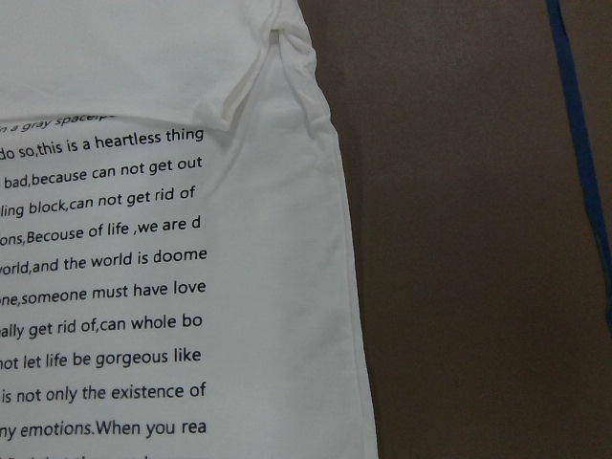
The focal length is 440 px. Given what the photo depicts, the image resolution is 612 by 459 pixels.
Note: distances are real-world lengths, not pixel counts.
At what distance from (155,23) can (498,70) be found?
0.260 meters

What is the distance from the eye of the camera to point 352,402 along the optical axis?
273mm

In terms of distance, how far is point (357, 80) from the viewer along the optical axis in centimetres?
31.6

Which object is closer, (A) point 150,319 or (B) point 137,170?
(A) point 150,319

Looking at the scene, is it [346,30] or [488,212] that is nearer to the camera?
[488,212]

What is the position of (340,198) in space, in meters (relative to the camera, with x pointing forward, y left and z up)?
(0.300, -0.023, 0.020)

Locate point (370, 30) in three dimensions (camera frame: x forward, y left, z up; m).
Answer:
(0.322, -0.046, 0.144)

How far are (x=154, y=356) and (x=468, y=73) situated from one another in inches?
11.35

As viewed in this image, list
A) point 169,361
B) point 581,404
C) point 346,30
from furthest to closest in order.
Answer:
point 346,30, point 169,361, point 581,404

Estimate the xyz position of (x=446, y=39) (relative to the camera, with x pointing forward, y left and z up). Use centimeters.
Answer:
(31.2, -9.8, 13.3)

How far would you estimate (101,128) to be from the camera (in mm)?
337

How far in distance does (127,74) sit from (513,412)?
355 mm

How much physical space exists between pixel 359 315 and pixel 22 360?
24.0 cm

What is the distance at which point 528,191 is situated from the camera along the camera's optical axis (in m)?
0.283

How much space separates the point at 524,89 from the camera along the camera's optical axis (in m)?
0.296

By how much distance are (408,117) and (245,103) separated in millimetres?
117

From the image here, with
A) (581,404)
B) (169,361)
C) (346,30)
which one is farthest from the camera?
(346,30)

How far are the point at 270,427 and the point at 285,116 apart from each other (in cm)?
20.9

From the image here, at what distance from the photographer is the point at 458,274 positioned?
279 mm

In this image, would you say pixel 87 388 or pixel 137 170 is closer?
pixel 87 388

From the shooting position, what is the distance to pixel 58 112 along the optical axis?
345 millimetres

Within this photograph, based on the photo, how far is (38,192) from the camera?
337 mm

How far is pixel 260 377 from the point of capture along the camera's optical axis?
0.934 ft
